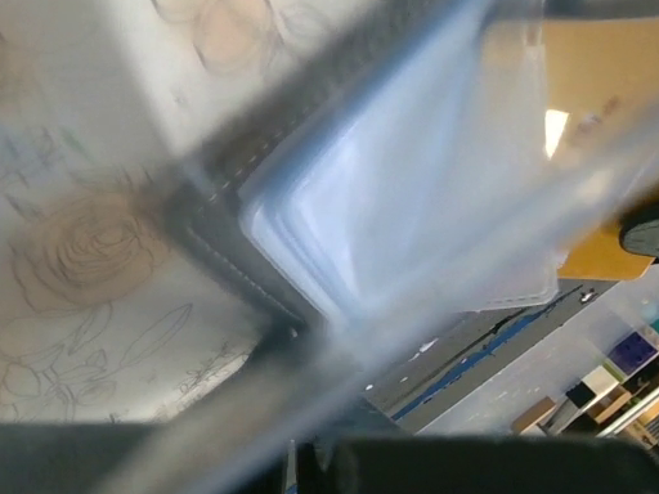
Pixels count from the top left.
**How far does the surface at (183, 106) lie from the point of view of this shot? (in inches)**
Roughly 3.2 in

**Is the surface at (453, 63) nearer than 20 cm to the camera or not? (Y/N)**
Y

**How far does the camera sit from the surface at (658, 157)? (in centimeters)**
Roughly 13.5 cm

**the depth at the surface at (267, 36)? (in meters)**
Roughly 0.083 m

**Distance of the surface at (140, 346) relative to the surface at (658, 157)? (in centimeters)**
Roughly 12.7 cm

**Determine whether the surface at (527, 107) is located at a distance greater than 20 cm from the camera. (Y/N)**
N

